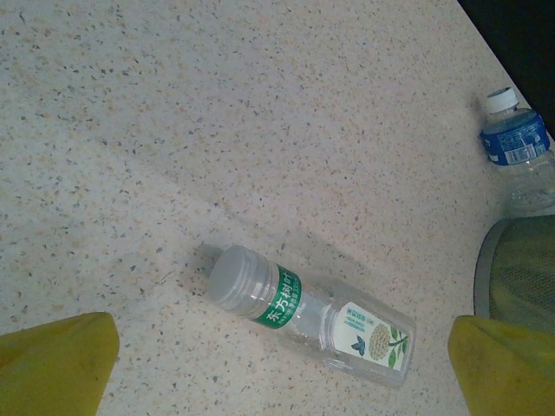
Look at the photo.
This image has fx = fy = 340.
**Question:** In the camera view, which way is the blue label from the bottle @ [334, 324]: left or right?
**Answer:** Right

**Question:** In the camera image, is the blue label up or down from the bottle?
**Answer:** Up

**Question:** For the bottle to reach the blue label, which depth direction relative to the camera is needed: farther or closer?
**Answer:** Farther

